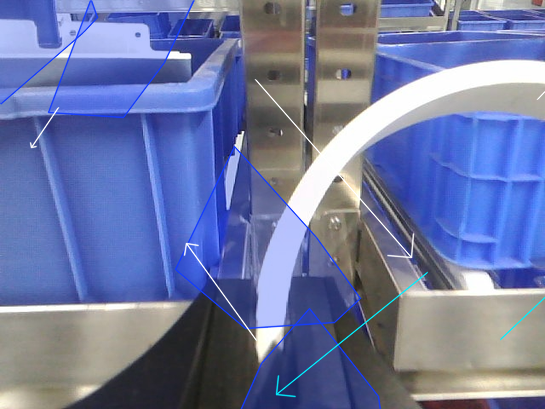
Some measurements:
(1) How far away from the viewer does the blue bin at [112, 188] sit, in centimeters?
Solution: Roughly 28.5 cm from the viewpoint.
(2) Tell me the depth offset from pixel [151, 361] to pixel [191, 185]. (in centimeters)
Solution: by 21.5 cm
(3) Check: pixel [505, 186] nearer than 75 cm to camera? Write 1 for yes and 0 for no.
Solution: 1
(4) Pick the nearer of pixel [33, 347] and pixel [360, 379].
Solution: Pixel [360, 379], by the look of it.
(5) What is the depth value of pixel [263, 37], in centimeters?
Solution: 32.3 cm, roughly.
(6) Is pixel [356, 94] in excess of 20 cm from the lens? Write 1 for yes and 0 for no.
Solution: 1
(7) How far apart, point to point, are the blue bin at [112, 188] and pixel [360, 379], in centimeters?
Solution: They're about 24.5 cm apart.
